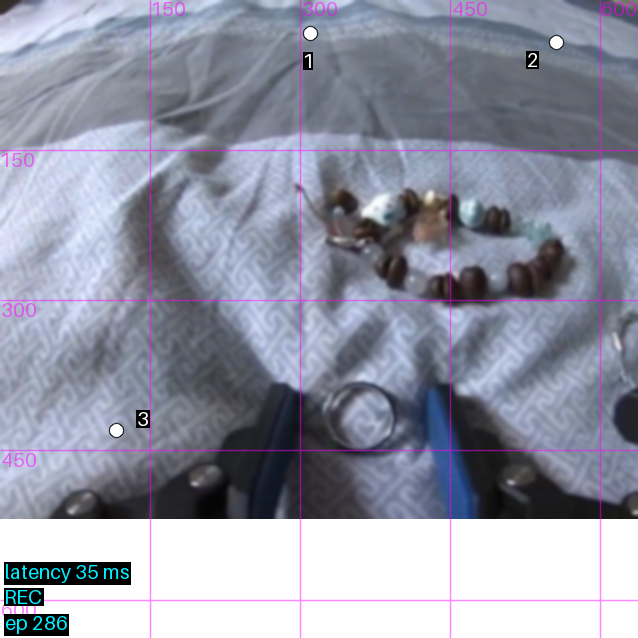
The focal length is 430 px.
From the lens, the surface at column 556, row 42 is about 14.0 inches away.
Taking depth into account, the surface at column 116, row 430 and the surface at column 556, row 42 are 19.0 inches apart.
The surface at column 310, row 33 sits 11.6 inches from the camera.
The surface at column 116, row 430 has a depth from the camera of 3.7 inches.
